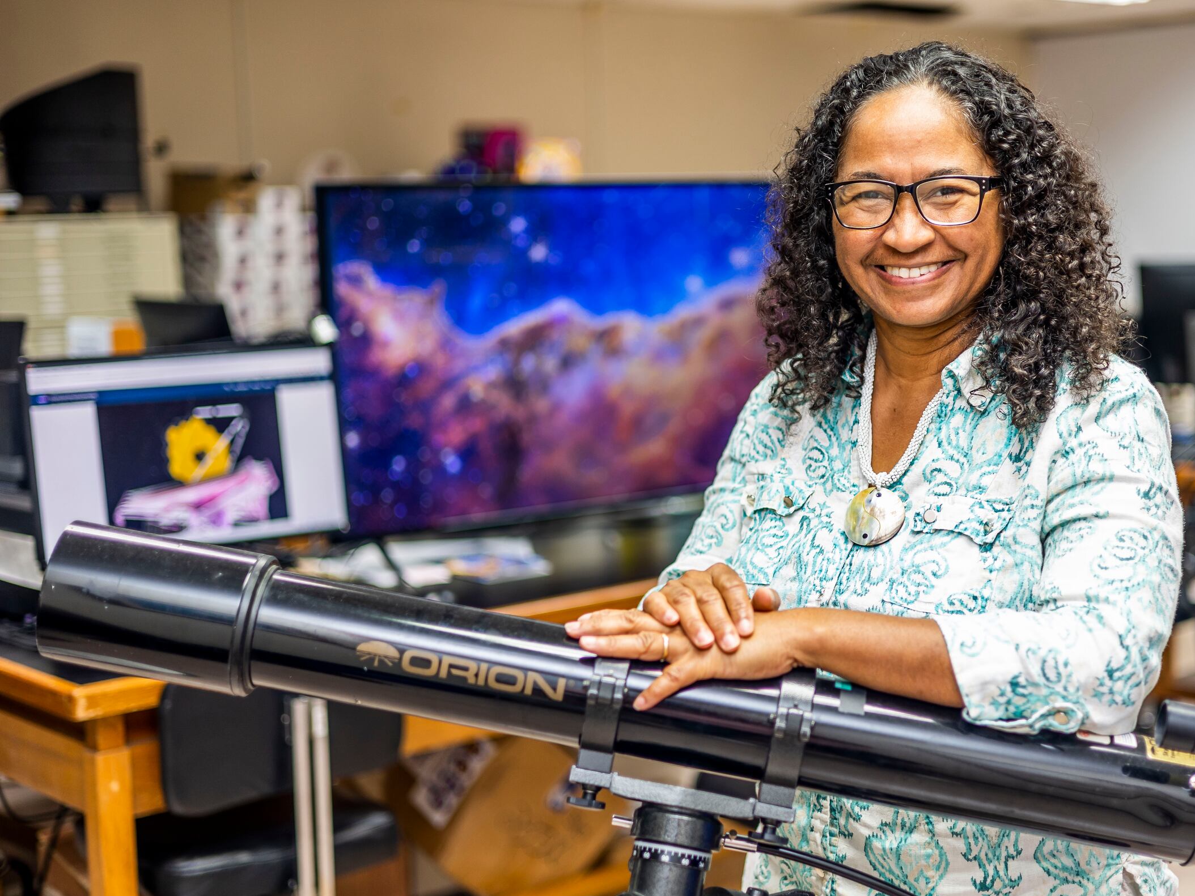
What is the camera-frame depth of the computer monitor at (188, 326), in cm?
285.9
